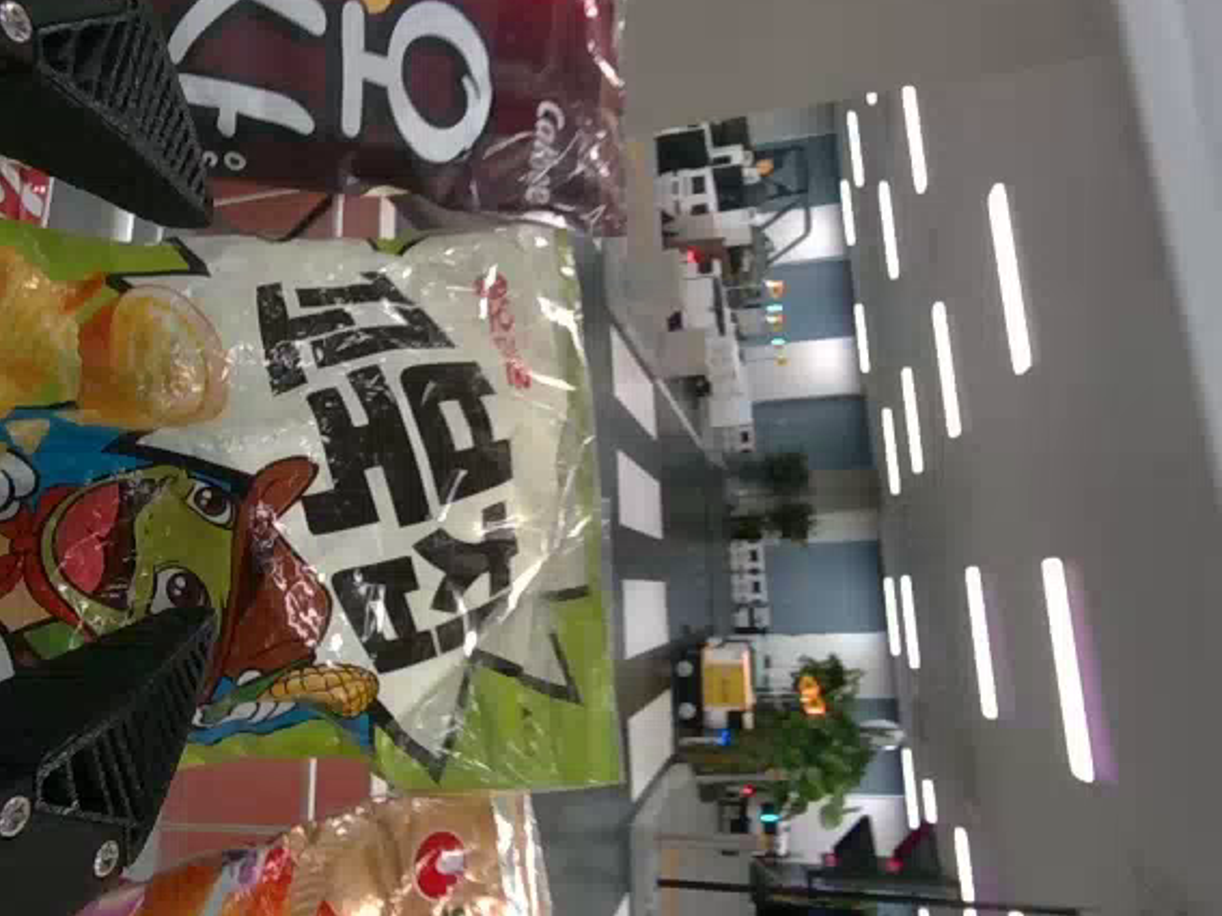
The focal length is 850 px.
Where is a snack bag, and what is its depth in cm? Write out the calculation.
Position in the image: (324, 440)
Edge pixels: (217, 757), (244, 239)
Apparent span = sqrt((244 - 217)**2 + (757 - 239)**2) = 519 px
Physical span ~ 13.3 cm
Distance = focal length * physical span / apparent span = 850 * 13.3 / 519 = 21.8 cm
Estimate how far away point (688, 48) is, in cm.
207.4
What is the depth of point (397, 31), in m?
0.260
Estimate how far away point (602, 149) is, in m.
0.295
